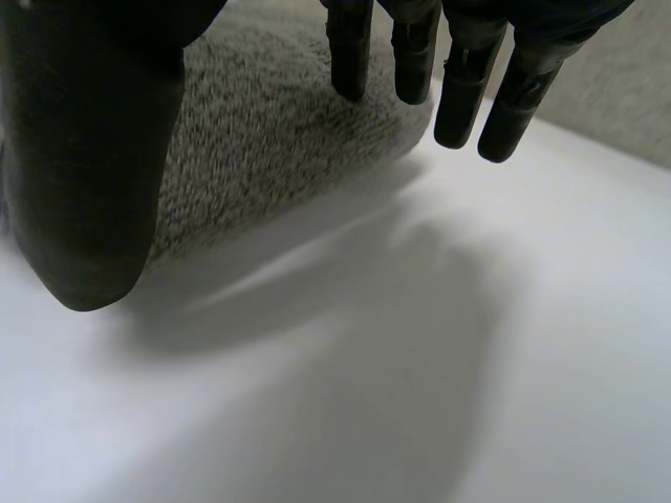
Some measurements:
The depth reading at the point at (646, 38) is 45.9 cm.
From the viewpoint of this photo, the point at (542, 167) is 38.1 cm away.
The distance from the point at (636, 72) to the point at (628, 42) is 3.6 cm.
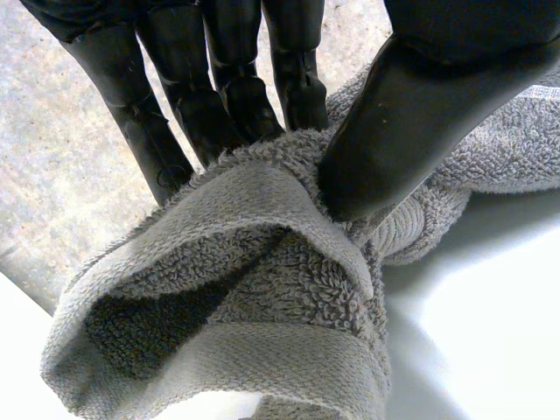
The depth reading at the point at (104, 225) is 55.8 cm.
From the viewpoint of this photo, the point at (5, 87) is 47.9 cm away.
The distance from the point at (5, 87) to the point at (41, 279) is 29.1 cm.
